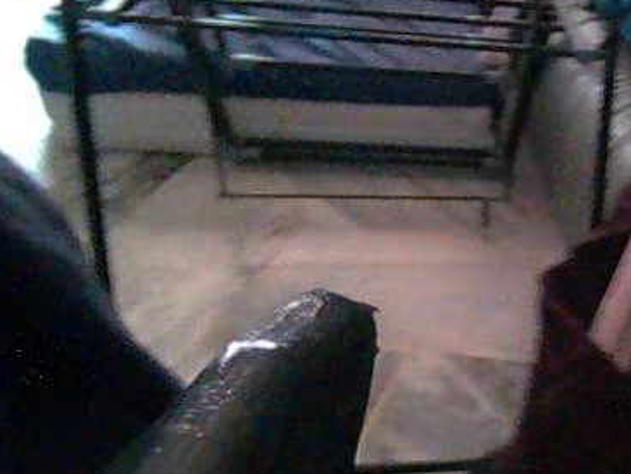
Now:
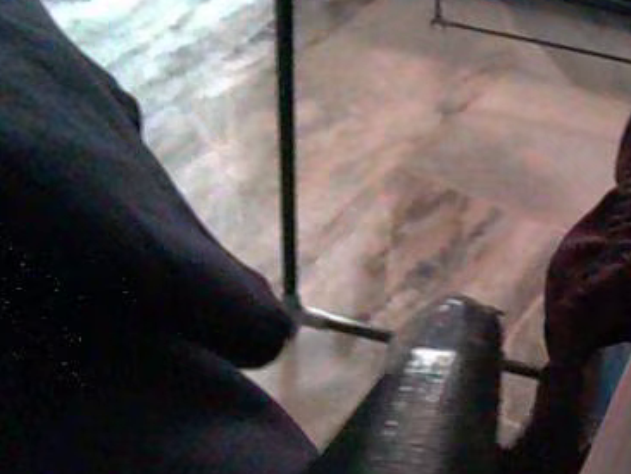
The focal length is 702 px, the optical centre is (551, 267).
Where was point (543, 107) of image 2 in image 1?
[340, 250]
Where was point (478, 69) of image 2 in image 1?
[271, 231]
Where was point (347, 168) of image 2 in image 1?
[161, 339]
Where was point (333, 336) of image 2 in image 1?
out of view
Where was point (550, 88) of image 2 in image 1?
[343, 234]
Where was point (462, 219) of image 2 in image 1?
hidden
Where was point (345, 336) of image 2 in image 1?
out of view
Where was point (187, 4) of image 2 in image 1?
out of view
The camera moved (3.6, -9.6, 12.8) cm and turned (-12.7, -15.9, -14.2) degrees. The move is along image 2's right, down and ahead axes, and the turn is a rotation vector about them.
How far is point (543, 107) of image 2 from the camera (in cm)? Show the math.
In image 1: (340, 250)
Lens distortion: small
Corrected for the turn = (340, 250) rotated by (12.7, 15.9, 14.2) degrees = (566, 68)
Disparity in y = 68 − 107 = -39 px
Pixels from centre = 68 − 267 = -199 px
Depth = (focal length × move down − pixels from centre × move ahead) / disparity = (702 × (-9.6) − (-199) × 12.8) / (-39) = (-6739.2 − (-2547.2)) / (-39) = -4192 / (-39) = 107.5 cm
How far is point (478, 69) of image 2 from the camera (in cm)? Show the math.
In image 1: (271, 231)
Lens distortion: small
Corrected for the turn = (271, 231) rotated by (12.7, 15.9, 14.2) degrees = (506, 35)
Disparity in y = 35 − 69 = -34 px
Pixels from centre = 35 − 267 = -232 px
Depth = (focal length × move down − pixels from centre × move ahead) / disparity = (702 × (-9.6) − (-232) × 12.8) / (-34) = (-6739.2 − (-2969.6)) / (-34) = -3769.6 / (-34) = 110.9 cm
